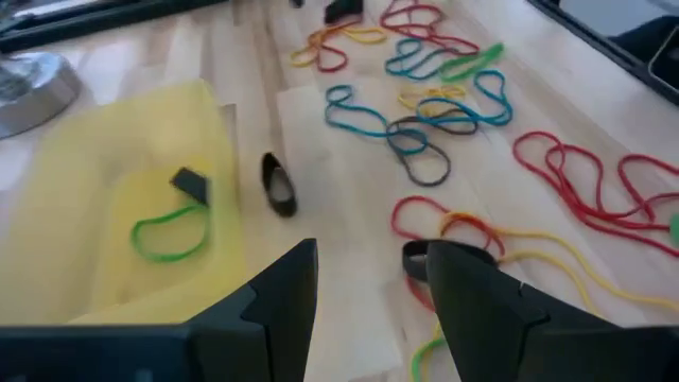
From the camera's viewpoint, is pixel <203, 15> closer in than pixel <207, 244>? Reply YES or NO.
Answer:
NO
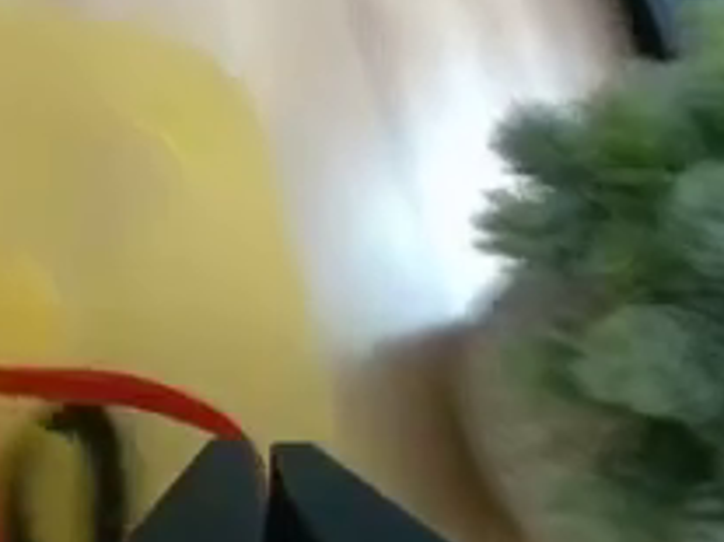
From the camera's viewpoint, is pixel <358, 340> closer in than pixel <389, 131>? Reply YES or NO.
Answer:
YES
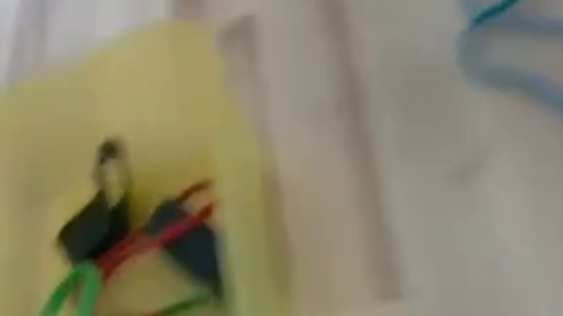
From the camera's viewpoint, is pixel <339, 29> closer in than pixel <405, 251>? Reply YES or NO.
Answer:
NO
